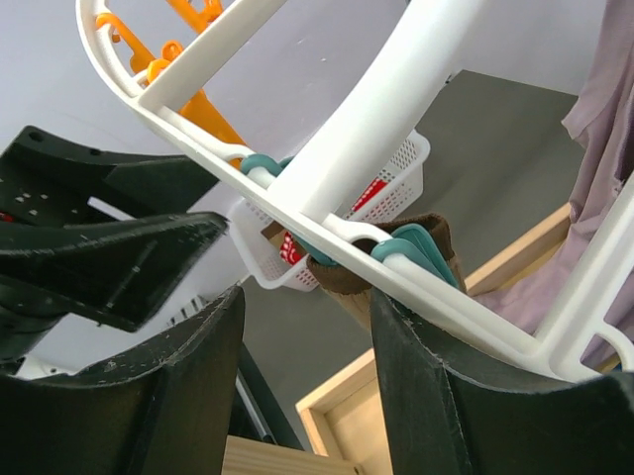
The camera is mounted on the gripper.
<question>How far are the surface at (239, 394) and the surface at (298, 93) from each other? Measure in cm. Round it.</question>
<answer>55 centimeters.</answer>
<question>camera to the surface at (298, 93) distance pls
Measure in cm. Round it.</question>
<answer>74 centimeters.</answer>
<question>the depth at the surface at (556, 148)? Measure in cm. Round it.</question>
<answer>61 centimeters.</answer>
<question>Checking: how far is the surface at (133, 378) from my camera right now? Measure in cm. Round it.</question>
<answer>6 centimeters.</answer>
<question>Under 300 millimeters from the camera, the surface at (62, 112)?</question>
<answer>Nope.</answer>
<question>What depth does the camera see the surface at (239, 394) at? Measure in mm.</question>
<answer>634 millimeters.</answer>
